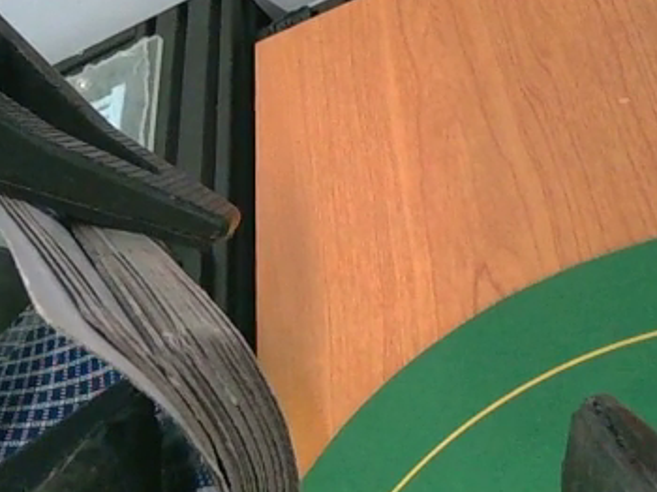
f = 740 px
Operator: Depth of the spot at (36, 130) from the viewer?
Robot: Looking through the camera, the spot at (36, 130) is about 4.3 in away.
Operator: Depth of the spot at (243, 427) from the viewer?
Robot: Looking through the camera, the spot at (243, 427) is about 3.4 in away.
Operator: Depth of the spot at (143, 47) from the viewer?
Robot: Looking through the camera, the spot at (143, 47) is about 20.3 in away.
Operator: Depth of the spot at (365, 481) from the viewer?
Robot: Looking through the camera, the spot at (365, 481) is about 12.3 in away.
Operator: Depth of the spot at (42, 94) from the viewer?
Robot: Looking through the camera, the spot at (42, 94) is about 5.5 in away.
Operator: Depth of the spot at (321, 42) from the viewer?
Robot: Looking through the camera, the spot at (321, 42) is about 17.0 in away.
